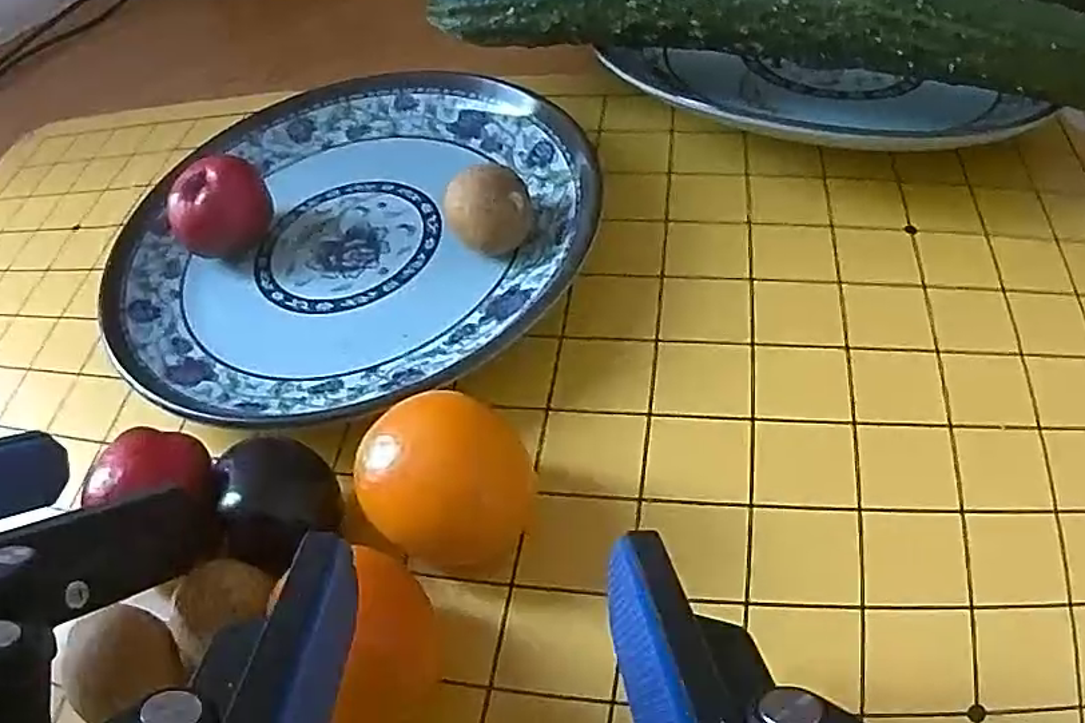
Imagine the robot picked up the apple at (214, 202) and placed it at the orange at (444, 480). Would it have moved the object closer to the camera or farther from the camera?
Closer
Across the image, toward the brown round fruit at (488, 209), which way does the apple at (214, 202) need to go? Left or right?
Right
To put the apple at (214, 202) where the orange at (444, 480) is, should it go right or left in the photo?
Right
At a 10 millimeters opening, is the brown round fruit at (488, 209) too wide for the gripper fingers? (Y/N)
Y
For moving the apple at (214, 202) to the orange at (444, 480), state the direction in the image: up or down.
Down
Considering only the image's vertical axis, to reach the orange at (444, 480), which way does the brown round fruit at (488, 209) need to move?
Down
